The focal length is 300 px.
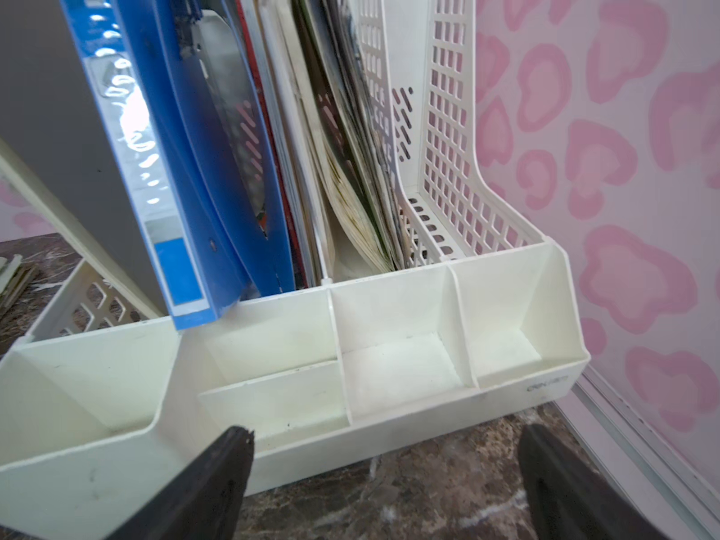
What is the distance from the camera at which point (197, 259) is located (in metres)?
0.14

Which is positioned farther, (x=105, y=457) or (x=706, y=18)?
(x=706, y=18)

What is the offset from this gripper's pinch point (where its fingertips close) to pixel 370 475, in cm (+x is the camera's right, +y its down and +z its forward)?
(0.0, 7.1, 9.7)

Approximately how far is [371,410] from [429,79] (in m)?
0.35

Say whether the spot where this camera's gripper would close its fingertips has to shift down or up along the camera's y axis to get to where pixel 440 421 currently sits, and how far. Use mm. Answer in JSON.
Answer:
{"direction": "down", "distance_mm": 40}

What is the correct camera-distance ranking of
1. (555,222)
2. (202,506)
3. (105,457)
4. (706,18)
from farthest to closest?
1. (555,222)
2. (706,18)
3. (105,457)
4. (202,506)

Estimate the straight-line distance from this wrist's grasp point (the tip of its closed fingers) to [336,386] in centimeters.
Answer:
10.0

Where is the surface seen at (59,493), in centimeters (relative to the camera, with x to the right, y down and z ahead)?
(-13.1, 9.1, 14.2)

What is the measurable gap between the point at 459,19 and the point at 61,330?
1.237ft

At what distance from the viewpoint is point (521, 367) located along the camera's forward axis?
0.23 m

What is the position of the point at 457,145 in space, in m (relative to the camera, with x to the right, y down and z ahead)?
(0.105, -0.125, 0.319)

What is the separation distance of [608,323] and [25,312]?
22.37 inches

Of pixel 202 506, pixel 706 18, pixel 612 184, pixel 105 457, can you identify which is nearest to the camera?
pixel 202 506

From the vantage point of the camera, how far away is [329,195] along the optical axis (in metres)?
0.23

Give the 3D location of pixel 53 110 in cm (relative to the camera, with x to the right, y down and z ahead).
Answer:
(-17.6, -8.6, 18.8)

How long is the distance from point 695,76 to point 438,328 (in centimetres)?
22.9

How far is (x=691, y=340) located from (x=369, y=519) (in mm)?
261

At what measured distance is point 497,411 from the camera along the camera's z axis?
204mm

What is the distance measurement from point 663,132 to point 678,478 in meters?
0.22

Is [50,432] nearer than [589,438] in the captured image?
Yes

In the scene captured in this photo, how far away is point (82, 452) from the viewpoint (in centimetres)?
12.8

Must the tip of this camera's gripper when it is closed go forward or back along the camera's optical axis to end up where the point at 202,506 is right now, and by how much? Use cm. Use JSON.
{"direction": "back", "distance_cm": 2.1}

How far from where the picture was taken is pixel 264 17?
0.502 feet

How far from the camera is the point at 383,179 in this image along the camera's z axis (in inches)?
8.86

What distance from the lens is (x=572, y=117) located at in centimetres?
26.4

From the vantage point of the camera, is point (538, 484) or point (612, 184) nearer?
point (538, 484)

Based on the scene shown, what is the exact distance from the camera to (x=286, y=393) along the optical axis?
0.18 m
